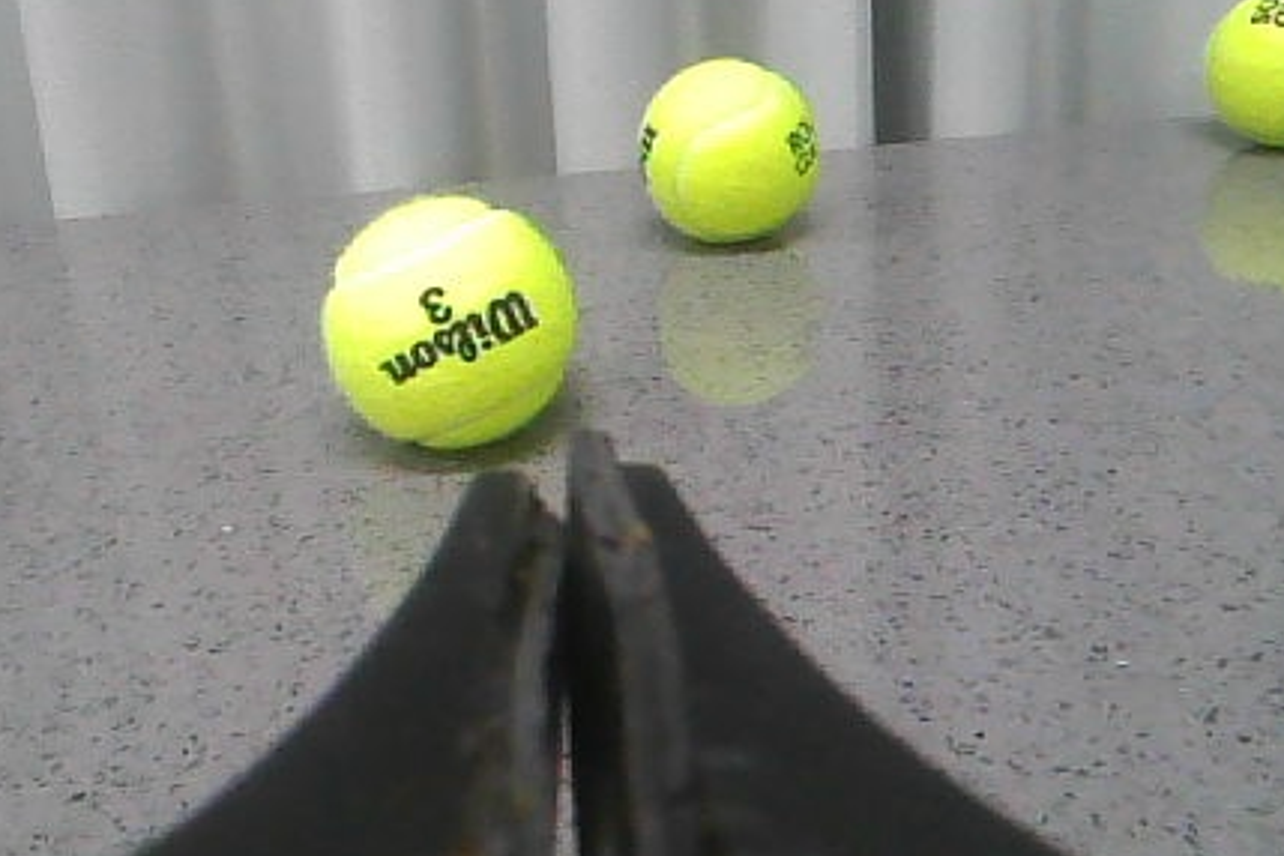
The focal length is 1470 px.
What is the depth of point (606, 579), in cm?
9.2
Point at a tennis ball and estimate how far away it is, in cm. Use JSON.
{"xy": [453, 303], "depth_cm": 36.3}
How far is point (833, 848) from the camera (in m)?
0.06
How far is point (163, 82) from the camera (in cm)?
64.4
